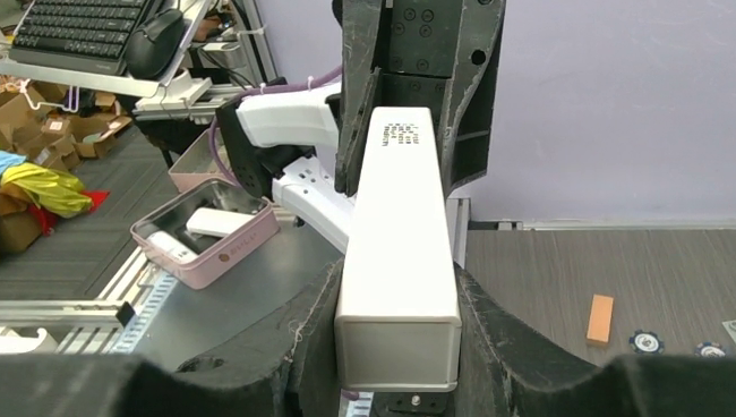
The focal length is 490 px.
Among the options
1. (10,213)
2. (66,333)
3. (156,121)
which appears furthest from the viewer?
(10,213)

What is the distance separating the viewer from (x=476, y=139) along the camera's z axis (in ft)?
0.875

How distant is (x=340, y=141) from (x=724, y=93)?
0.682 meters

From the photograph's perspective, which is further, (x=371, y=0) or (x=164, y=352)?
(x=164, y=352)

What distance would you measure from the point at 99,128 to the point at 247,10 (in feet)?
9.746

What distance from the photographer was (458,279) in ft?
0.408

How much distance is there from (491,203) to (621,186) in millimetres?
216

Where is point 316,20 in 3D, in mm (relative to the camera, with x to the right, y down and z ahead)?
(-72, -269, 717)

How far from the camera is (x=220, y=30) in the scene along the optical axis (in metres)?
0.752

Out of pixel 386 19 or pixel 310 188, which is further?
pixel 310 188

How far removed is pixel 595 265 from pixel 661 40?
324 mm

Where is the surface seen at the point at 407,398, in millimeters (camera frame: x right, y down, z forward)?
(47, 226, 576)

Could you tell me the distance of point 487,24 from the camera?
0.241 meters

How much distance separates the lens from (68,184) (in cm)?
259.2

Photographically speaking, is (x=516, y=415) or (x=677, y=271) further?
(x=677, y=271)

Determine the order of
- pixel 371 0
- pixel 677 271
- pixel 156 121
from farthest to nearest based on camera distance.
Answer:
pixel 156 121, pixel 677 271, pixel 371 0

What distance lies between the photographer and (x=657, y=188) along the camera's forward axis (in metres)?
0.769

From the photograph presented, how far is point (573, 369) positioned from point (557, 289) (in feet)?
2.145

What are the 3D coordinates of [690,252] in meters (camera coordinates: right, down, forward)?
(0.473, 0.064, 0.677)

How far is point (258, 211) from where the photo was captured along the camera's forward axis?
0.912m

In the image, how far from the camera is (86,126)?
10.608ft

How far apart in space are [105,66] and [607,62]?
68.8 cm

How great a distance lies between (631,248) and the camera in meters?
0.703
